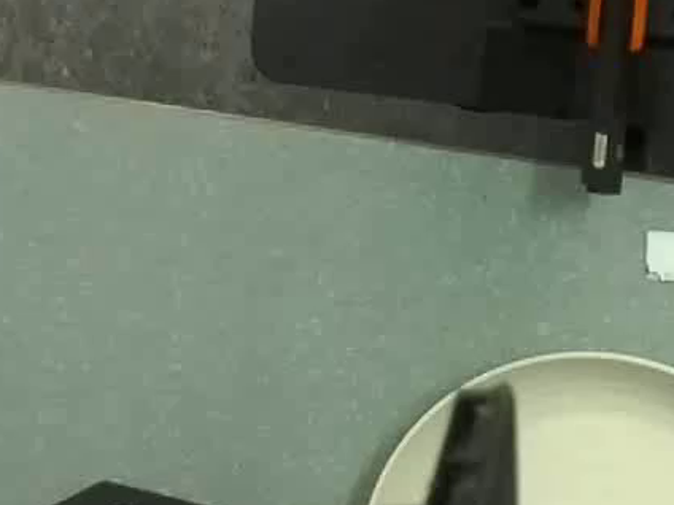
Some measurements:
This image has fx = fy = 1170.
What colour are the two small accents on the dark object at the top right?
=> The two accents are orange.
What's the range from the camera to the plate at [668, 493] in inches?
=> 23.6 in
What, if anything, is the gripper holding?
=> The gripper doesn't appear to be holding anything.
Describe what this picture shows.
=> A pale round dish sits partly in view on a grey-green speckled surface, with a dark gripper finger in front of it, a dark area along the top, and a black object with orange accents at the upper right.
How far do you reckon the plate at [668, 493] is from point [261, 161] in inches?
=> 11.4 in
